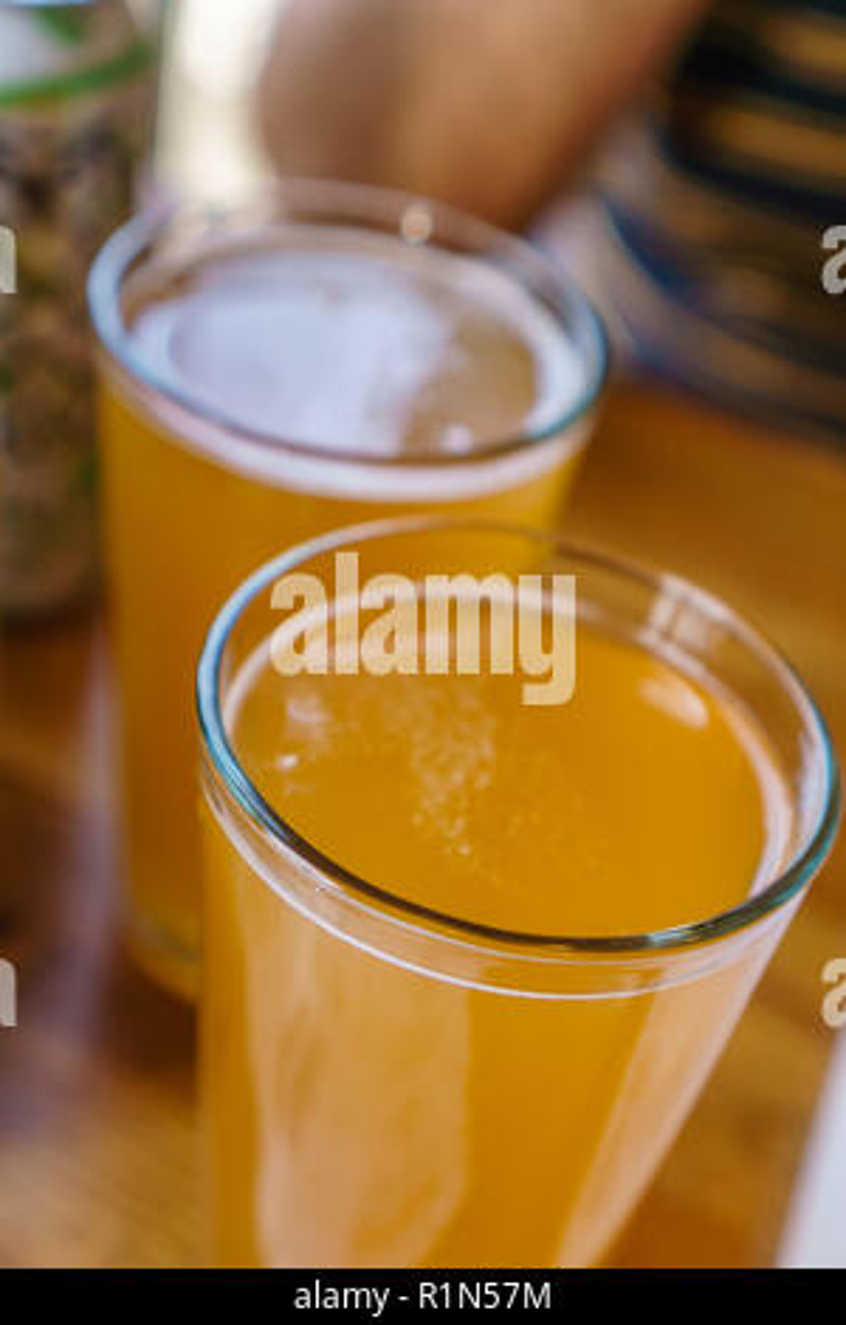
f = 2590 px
Give me the depth of pixel column 345, row 381.
Answer:
Pixel column 345, row 381 sits about 43.0 cm away.
Can you tell how far the glass rim at column 353, row 212 is from the camera?
Answer:
47.0 cm.
Between pixel column 258, row 300 and pixel column 556, row 1103, which is at greater depth?
Answer:
I think pixel column 258, row 300.
How far off is the glass rim at column 353, row 212 from pixel column 218, row 497?
Answer:
8.6 cm
